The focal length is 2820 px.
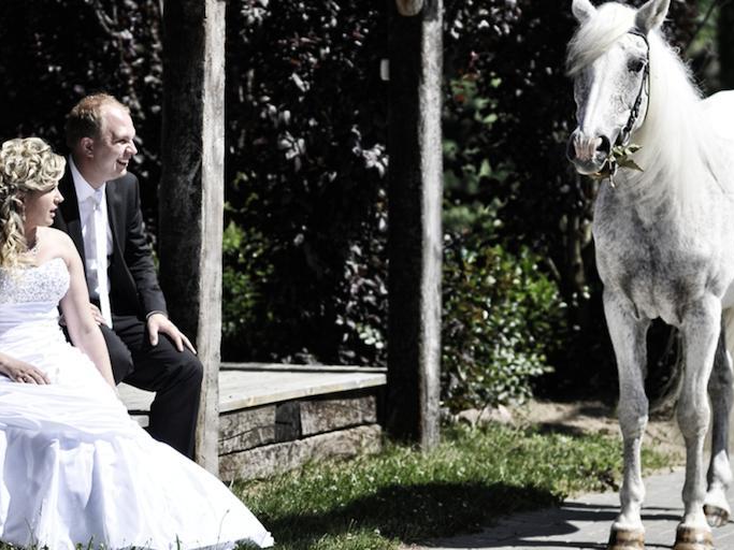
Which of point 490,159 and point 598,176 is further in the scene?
point 490,159

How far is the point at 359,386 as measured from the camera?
1562 cm

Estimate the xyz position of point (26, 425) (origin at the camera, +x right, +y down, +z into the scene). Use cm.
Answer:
(-126, 56, 1041)

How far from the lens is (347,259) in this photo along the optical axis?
18.6m

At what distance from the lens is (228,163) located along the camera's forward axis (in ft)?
62.4

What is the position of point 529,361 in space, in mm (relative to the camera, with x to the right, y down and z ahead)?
(1105, 589, 19222)

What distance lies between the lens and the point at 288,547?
10906 mm

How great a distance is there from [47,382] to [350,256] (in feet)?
25.7

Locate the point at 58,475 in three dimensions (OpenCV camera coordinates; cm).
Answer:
(-112, 73, 1024)

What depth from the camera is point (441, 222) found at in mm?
16017

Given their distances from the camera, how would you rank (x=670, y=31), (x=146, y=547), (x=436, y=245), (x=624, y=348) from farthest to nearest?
1. (x=670, y=31)
2. (x=436, y=245)
3. (x=624, y=348)
4. (x=146, y=547)

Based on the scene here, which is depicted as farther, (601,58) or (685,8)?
(685,8)

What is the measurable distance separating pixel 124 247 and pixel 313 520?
146cm

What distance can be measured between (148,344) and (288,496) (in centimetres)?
149

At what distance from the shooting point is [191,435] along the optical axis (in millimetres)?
12029

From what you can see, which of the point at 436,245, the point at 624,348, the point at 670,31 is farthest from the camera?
the point at 670,31

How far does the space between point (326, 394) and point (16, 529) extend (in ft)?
16.6

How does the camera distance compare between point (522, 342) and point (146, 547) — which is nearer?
point (146, 547)

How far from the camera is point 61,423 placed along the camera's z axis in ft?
34.3

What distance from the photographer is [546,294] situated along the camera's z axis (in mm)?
20488

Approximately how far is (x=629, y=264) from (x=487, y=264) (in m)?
7.19

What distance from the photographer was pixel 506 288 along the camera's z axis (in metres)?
19.0

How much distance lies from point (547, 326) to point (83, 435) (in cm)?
1017
